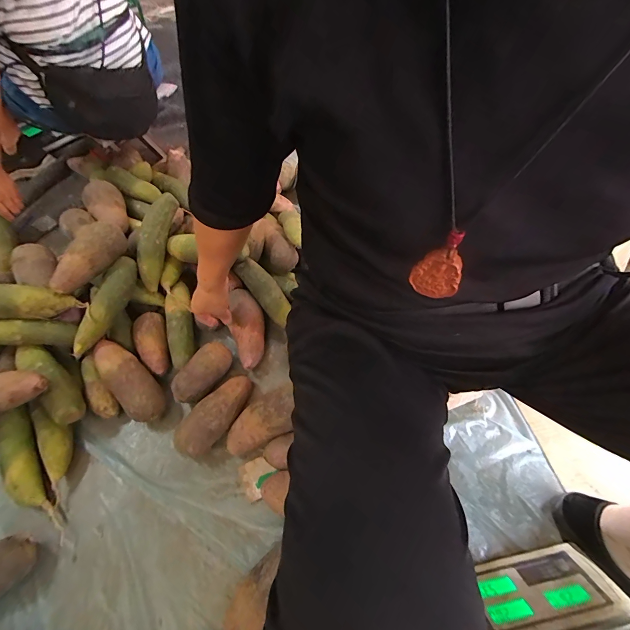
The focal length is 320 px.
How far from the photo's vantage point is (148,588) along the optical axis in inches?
19.65

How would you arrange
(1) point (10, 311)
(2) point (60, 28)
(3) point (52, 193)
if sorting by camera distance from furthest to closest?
(3) point (52, 193) → (2) point (60, 28) → (1) point (10, 311)

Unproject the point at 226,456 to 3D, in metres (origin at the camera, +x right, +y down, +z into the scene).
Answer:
(-0.169, 0.269, 0.611)

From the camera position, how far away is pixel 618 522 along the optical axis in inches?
17.80

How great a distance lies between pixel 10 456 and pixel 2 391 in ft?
0.418

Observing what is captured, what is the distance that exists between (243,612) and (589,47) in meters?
0.608

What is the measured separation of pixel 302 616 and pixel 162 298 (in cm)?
68.0

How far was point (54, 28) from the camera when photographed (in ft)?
2.174

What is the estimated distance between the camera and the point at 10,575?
479mm

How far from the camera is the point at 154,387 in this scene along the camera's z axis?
2.016ft

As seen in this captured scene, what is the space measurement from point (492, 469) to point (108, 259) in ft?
2.736

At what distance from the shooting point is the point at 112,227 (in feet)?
2.074

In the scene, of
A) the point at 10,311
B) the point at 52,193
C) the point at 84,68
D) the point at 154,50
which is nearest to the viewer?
the point at 10,311

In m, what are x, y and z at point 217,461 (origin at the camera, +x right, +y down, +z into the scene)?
(-0.183, 0.274, 0.603)

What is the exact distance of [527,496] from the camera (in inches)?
22.08

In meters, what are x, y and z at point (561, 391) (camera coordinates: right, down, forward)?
(0.264, 0.081, 0.344)

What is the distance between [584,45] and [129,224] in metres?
0.844

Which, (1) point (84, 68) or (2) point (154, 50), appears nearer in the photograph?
(1) point (84, 68)

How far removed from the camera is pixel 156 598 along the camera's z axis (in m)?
0.494

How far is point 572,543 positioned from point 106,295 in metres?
0.911

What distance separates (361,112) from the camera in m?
0.165

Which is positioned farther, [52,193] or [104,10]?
[52,193]

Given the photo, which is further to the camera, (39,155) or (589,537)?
(39,155)
